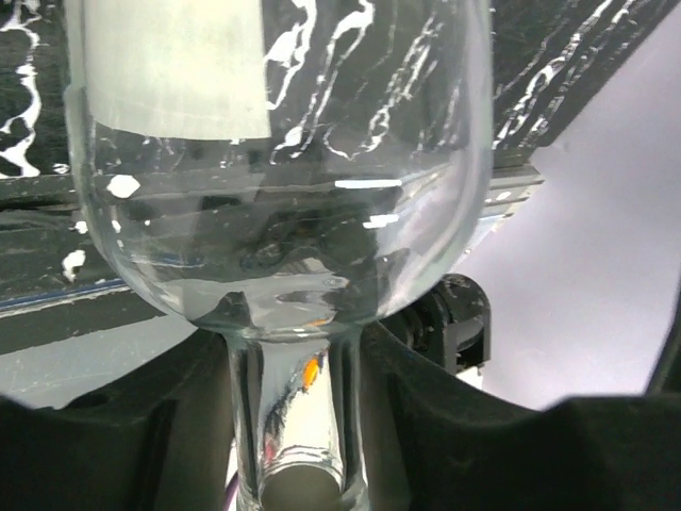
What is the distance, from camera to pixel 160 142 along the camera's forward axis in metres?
0.099

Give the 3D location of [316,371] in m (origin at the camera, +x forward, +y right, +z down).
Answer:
(0.118, -0.006, 0.030)

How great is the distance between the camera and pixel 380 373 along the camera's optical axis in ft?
0.300

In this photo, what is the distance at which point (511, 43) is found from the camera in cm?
33.5

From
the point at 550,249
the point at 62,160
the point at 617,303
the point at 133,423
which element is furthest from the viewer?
the point at 550,249

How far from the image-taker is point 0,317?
0.265 m

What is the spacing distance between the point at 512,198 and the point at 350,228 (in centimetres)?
52.8

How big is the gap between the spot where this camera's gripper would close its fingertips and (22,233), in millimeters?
181

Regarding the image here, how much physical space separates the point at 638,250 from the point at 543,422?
0.560m

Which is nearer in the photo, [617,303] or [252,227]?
[252,227]

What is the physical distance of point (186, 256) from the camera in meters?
0.102

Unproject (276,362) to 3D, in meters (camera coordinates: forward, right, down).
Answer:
(0.115, -0.016, 0.027)

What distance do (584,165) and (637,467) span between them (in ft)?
1.889

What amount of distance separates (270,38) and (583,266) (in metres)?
0.553

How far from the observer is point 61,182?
0.224m

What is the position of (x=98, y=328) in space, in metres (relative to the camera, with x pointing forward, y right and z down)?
(0.331, -0.182, 0.055)

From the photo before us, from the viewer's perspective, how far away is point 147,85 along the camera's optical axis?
0.318 ft

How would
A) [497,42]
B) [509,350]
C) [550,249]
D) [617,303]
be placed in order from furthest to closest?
[509,350] → [550,249] → [617,303] → [497,42]

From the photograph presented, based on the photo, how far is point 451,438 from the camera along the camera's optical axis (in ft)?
0.162

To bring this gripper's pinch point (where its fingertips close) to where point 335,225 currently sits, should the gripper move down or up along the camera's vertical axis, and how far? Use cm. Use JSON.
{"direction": "up", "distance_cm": 2.6}

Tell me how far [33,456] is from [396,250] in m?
0.086

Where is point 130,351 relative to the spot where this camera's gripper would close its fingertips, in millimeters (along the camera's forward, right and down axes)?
(235, -167, 65)

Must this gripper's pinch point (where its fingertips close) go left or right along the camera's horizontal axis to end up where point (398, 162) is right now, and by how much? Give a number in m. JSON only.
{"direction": "right", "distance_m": 0.028}

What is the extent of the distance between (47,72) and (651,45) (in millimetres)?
512

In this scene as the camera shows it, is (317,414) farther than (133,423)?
Yes

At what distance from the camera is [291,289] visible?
0.346 feet

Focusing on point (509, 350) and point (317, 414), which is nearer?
point (317, 414)
